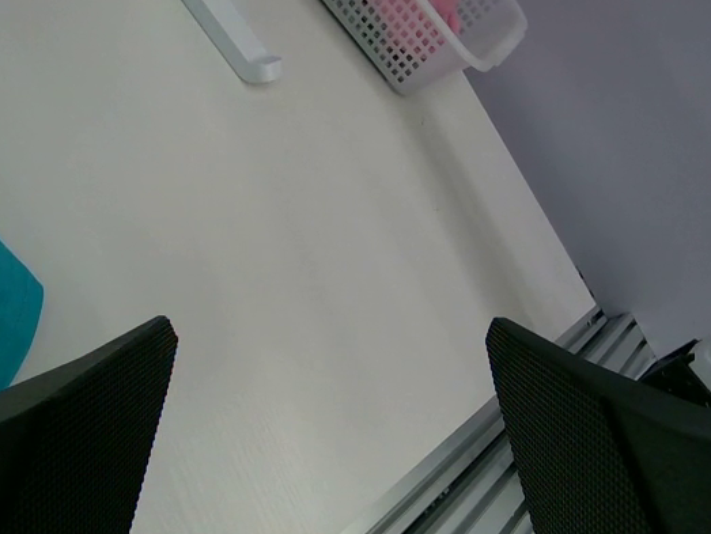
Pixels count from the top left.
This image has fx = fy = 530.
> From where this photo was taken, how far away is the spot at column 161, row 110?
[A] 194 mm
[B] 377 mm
[B]
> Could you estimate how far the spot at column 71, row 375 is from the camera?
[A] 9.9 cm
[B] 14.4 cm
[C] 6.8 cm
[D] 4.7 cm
[A]
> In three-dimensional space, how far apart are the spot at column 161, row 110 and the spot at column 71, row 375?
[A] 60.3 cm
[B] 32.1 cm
[B]
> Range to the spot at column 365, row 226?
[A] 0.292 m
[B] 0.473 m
[B]
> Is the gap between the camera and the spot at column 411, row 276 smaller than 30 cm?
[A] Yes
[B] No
[B]
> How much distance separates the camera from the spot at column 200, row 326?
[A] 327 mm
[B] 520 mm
[A]
